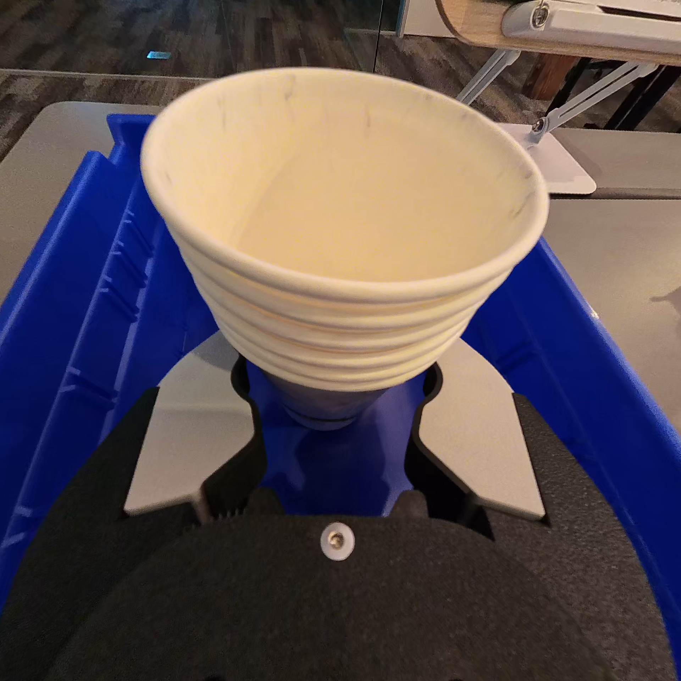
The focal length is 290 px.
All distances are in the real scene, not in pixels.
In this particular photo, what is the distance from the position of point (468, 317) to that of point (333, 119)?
8.3 centimetres

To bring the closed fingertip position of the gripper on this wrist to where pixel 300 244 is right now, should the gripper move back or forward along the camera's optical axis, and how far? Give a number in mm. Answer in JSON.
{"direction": "back", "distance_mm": 20}

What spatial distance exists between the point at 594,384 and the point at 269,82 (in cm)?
15.6

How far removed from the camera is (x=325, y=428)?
6.57 inches

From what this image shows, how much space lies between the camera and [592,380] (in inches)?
4.45

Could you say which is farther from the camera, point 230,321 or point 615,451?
point 615,451

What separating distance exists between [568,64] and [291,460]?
3352 mm

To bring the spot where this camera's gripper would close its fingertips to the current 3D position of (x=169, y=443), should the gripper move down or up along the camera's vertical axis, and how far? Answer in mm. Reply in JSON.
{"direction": "down", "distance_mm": 33}

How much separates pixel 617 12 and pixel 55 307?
0.407 metres

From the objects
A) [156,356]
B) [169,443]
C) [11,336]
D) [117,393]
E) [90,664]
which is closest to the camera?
[90,664]

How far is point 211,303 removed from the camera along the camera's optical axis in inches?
2.88

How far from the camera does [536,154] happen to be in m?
0.383

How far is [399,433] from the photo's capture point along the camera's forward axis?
184mm

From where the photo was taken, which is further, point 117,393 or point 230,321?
point 117,393

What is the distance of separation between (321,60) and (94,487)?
330.5 centimetres

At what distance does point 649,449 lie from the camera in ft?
0.318

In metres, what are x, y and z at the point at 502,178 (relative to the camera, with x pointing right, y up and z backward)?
(0.047, 0.047, -0.082)

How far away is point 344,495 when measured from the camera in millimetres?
163

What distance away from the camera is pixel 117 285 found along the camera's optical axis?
138mm

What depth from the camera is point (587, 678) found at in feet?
0.121

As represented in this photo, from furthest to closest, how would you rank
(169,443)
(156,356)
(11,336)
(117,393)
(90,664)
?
(156,356)
(117,393)
(11,336)
(169,443)
(90,664)

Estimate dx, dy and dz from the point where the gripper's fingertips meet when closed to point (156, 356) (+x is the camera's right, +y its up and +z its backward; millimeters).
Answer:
(-106, -17, -22)

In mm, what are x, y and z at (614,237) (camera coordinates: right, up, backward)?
(304, 115, -317)

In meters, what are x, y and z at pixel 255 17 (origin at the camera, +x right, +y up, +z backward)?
(-0.835, 3.160, -2.796)

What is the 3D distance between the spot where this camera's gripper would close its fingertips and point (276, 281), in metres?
0.095

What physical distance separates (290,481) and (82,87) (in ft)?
9.389

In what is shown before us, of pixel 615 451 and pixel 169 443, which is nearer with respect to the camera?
pixel 169 443
